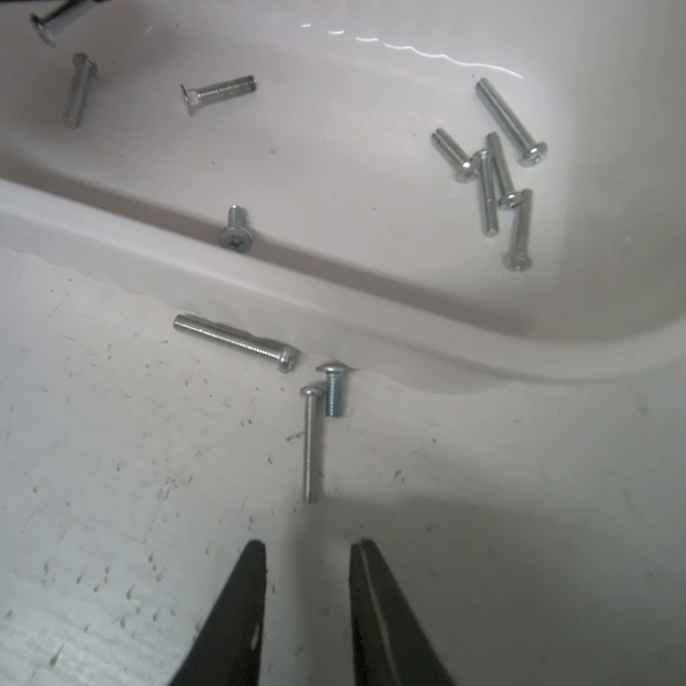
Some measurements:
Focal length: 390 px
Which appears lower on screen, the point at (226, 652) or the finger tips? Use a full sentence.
In the picture, the point at (226, 652) appears lower than the finger tips.

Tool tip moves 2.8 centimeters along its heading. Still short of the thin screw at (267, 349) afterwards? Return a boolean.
true

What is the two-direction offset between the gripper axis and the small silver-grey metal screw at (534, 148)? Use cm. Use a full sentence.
To line the gripper up with the small silver-grey metal screw at (534, 148) in its own frame, it should move 9.1 centimeters right and 8.3 centimeters up.

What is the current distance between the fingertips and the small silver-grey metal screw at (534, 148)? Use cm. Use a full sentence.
Distance from the claw tips to the small silver-grey metal screw at (534, 148) is estimated at 16.3 centimeters.

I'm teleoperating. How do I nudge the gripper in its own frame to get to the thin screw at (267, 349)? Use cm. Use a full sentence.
The TCP reaches the thin screw at (267, 349) after a tool-frame translation of 1.3 centimeters left, 2.6 centimeters up and 5.5 centimeters forward.

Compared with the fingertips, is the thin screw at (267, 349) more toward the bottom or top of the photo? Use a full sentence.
The thin screw at (267, 349) is nearer the top of the photo than the fingertips.

